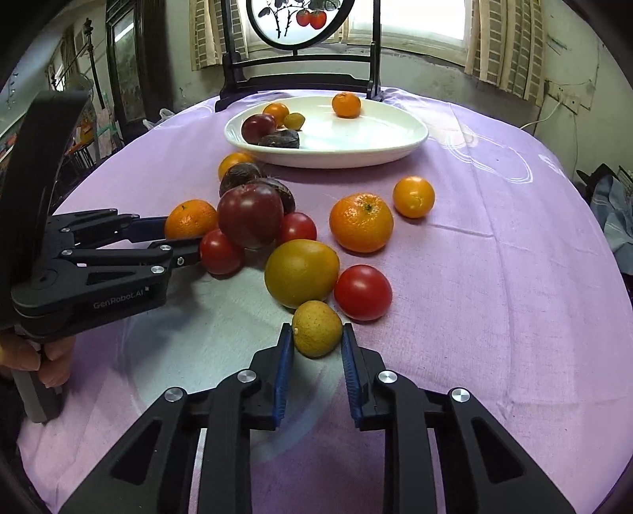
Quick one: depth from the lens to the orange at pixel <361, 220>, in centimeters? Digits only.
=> 14.7
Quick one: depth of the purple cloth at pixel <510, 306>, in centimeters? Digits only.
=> 13.0
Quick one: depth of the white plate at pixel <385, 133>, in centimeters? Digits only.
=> 28.5
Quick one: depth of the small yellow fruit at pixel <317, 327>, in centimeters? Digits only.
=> 10.8
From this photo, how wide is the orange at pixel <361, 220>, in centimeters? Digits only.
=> 4.1
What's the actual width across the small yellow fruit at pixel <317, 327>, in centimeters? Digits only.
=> 2.5
